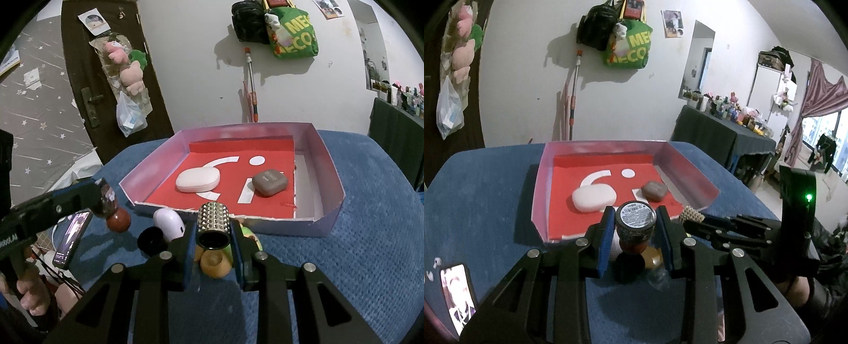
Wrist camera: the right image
What is the distance between the camera and the surface at (594, 107)? Answer: 1.20 metres
Say how far the small dark jar located at (635, 219) is from the surface at (594, 107). Answer: 1.25 metres
Quick one: depth of the surface at (746, 198)? Answer: 0.40 metres
How much farther into the scene does the surface at (699, 63) lie than the small dark jar located at (635, 219)? Answer: 1.21 metres
Is the surface at (704, 86) nearer the camera than the surface at (572, 132), or is it the reverse? Answer: the surface at (572, 132)
